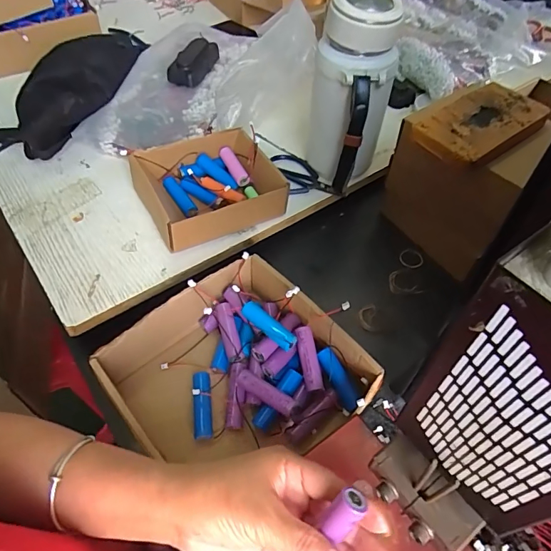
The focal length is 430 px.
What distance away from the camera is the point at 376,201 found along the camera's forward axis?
0.638 m

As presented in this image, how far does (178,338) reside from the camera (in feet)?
1.586

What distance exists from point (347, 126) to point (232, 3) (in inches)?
23.98

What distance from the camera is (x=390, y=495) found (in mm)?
227

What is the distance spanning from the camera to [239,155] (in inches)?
24.22

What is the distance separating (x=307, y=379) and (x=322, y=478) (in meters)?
0.156

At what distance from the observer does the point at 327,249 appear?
59.0 centimetres

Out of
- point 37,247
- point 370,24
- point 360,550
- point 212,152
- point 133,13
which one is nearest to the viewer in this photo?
point 360,550

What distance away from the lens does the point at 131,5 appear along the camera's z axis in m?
1.025

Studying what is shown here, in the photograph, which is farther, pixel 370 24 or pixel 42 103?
pixel 42 103

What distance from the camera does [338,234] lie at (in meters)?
0.607

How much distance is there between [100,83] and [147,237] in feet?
0.865

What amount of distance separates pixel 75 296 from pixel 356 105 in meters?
0.384

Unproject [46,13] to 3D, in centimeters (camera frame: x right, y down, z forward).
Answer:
(-42.2, -48.3, 79.3)

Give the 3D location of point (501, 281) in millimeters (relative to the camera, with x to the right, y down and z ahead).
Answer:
(66, 2, 125)

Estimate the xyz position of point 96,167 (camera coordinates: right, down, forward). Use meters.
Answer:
(-0.262, -0.158, 0.630)

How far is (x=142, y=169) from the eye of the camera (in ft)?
1.883

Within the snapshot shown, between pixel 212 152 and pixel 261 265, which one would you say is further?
pixel 212 152

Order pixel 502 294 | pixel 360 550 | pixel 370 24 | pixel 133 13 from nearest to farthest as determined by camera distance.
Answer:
pixel 502 294
pixel 360 550
pixel 370 24
pixel 133 13

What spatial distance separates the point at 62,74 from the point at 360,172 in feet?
1.456

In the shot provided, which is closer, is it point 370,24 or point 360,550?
point 360,550

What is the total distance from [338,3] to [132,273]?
375 millimetres

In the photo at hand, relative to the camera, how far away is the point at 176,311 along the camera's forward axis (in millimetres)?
463
